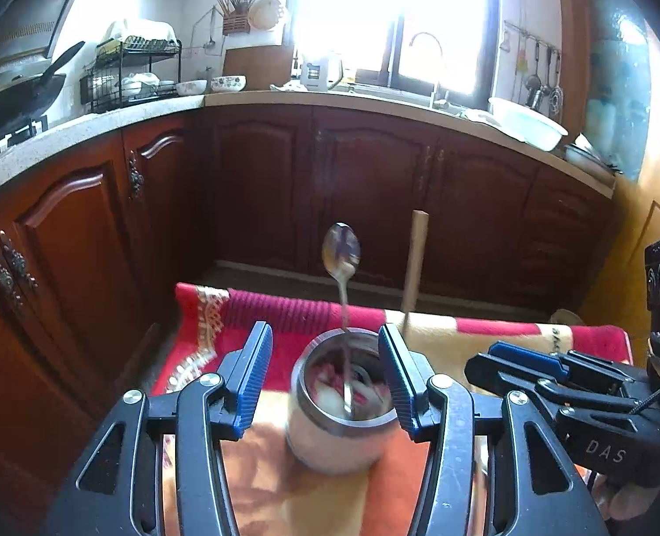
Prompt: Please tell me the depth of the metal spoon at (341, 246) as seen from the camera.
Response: 8.1 in

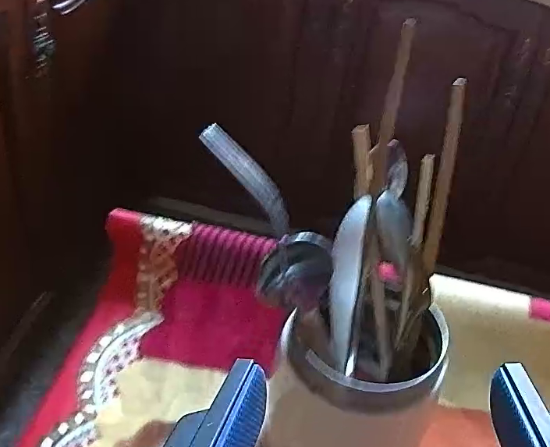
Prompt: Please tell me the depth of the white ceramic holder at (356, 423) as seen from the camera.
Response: 8.6 in

